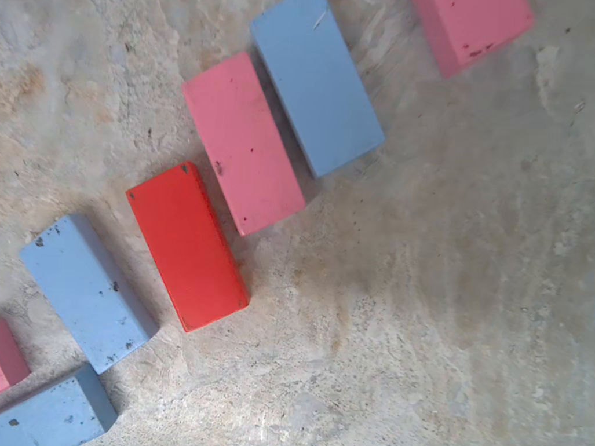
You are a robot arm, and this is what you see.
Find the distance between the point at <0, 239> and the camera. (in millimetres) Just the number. 166
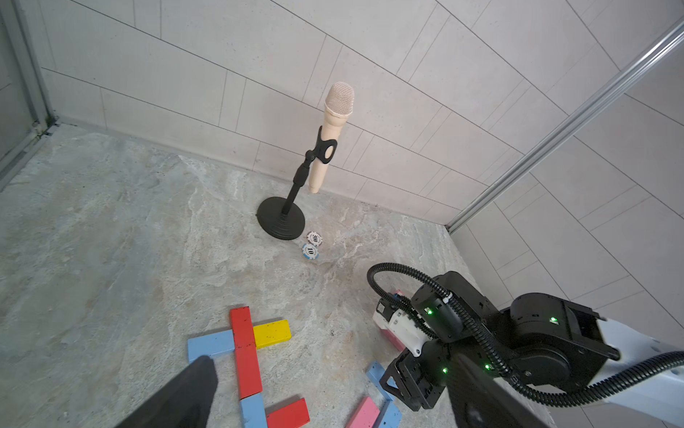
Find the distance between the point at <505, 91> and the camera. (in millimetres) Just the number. 639
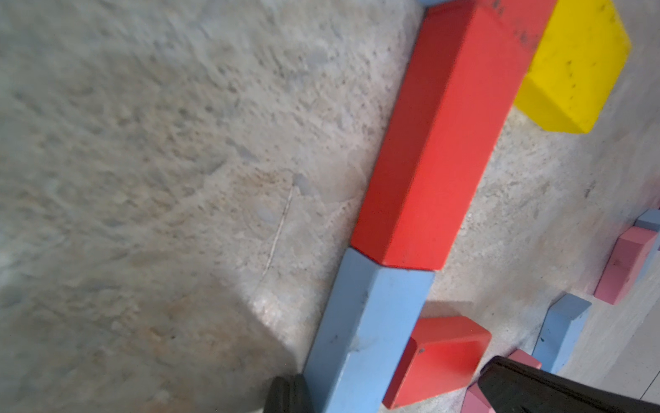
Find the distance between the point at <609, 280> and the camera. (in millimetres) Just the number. 262
